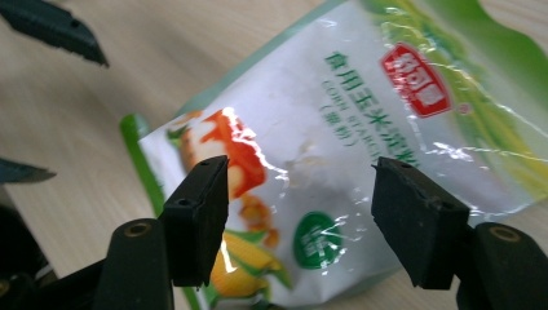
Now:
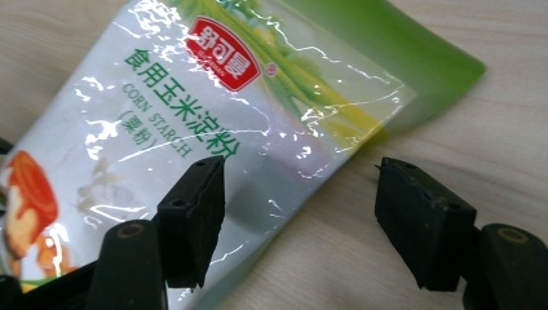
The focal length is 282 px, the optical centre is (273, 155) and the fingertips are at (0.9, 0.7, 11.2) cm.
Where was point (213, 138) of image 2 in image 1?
[400, 155]
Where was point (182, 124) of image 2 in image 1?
[376, 134]
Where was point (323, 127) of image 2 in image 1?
[507, 171]
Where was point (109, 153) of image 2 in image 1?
[312, 138]
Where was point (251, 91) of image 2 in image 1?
[438, 121]
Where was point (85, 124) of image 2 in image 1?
[290, 106]
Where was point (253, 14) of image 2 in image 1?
[459, 58]
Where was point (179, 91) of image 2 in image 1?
[372, 102]
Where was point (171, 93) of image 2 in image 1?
[365, 102]
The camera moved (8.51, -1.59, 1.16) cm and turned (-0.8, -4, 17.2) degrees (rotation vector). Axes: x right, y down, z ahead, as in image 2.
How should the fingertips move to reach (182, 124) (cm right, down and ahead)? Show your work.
In image 1: (376, 134)
Lens distortion: small
Without the rotation = (376, 134) rotated by (0.8, 4, -17.2) degrees = (387, 96)
Disparity in x = 387 - 182 = 205 px
Pixels from centre = 387 - 273 = 114 px
Depth = (focal length * move right - pixels from centre * move ahead) / disparity = (282 * 8.51 - 114 * 1.16) / 205 = (2399.82 - 132.24) / 205 = 2267.58 / 205 = 11.1 cm
Right of the camera = (x - centre x) * depth / focal length = (182 - 273) * 11.1 / 282 = -3.6 cm
Down from the camera = (y - centre y) * depth / focal length = (124 - 155) * 11.1 / 282 = -1.2 cm
Offset = (right, down, depth) - fingertips = (-3.6, -1.2, 11.1) - (0.9, 0.7, 11.2) = (-4.5, -1.9, -0.1) cm
Is that point where the fingertips would close? maybe
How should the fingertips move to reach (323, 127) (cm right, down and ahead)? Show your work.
In image 1: (507, 171)
Lens distortion: small
Without the rotation = (507, 171) rotated by (0.8, 4, -17.2) degrees = (536, 91)
Disparity in x = 536 - 323 = 213 px
Pixels from centre = 536 - 273 = 263 px
Depth = (focal length * move right - pixels from centre * move ahead) / disparity = (282 * 8.51 - 263 * 1.16) / 213 = (2399.82 - 305.08) / 213 = 2094.74 / 213 = 9.8 cm
Right of the camera = (x - centre x) * depth / focal length = (323 - 273) * 9.8 / 282 = 1.7 cm
Down from the camera = (y - centre y) * depth / focal length = (127 - 155) * 9.8 / 282 = -1.0 cm
Offset = (right, down, depth) - fingertips = (1.7, -1.0, 9.8) - (0.9, 0.7, 11.2) = (0.8, -1.7, -1.4) cm
Is that point where the fingertips would close? no
